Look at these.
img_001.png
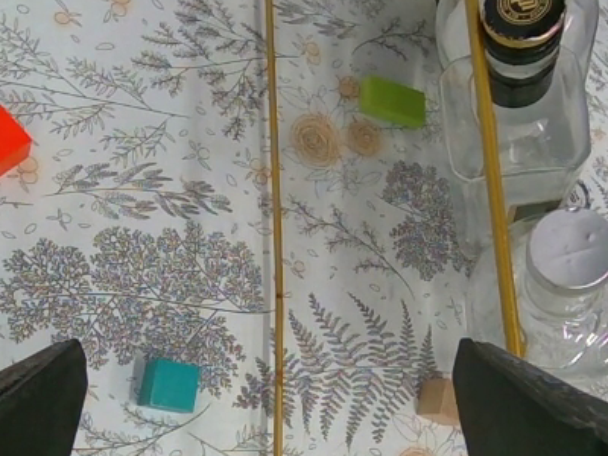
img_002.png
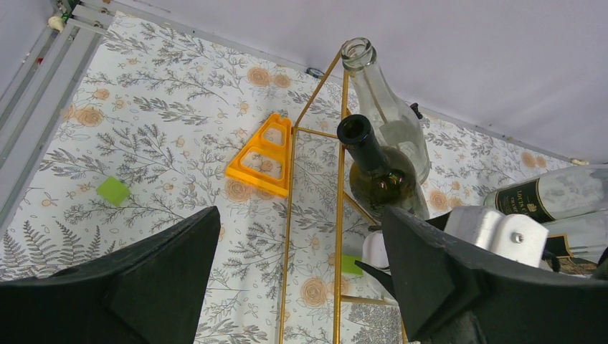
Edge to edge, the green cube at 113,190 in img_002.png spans 3.4 cm.
